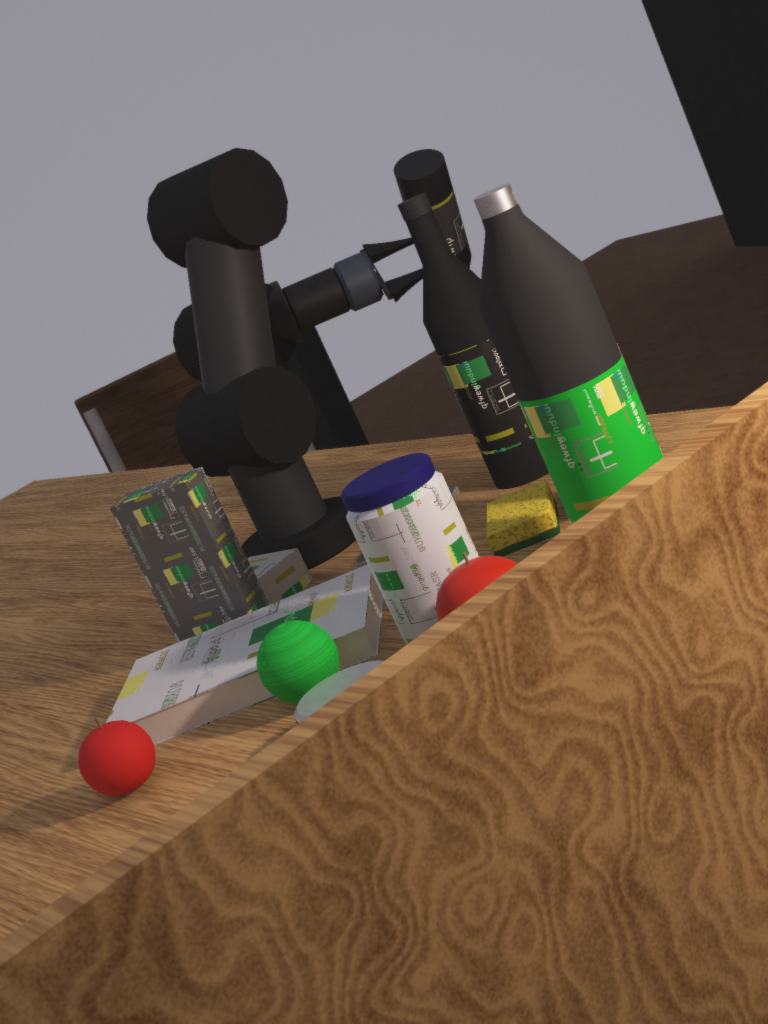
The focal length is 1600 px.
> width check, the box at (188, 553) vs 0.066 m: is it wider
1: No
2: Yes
2: Yes
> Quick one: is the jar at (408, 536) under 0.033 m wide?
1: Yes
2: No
2: No
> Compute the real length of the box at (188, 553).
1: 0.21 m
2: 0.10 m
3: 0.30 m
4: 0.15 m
4: 0.15 m
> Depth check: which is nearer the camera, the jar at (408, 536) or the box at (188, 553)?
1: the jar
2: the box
1: the jar
